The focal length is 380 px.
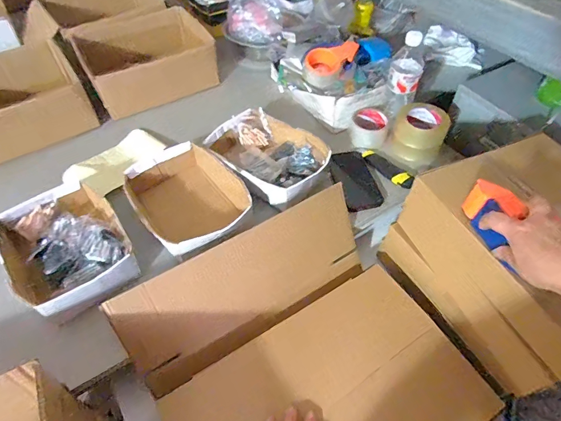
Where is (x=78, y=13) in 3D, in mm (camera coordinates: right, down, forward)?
(-665, -648, 1242)

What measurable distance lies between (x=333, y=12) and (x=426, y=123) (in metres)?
0.472

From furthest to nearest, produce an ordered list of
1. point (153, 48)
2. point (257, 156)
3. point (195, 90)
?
point (153, 48)
point (195, 90)
point (257, 156)

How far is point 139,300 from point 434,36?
121.9 centimetres

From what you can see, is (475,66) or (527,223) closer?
(527,223)

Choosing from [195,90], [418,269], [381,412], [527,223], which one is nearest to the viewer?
[527,223]

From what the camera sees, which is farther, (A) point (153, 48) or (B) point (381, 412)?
(A) point (153, 48)

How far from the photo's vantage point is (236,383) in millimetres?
604

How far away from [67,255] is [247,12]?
2.837 ft

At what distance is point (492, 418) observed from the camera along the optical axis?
0.565 meters

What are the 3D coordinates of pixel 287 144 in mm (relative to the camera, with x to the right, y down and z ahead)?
(16, -153, 873)

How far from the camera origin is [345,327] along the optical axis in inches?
25.87

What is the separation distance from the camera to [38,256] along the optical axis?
2.259ft

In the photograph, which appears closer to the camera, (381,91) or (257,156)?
(257,156)

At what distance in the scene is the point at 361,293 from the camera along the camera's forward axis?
0.671 metres

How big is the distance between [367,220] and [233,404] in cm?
42.7

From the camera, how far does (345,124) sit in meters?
0.938

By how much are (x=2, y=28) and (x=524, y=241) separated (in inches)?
58.19

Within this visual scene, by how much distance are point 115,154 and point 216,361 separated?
55.9 centimetres

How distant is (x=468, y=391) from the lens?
0.587m

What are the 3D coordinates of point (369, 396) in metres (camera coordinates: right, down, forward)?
(0.145, 0.302, 0.615)

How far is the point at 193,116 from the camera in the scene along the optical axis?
101.8cm

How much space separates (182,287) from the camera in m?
0.607
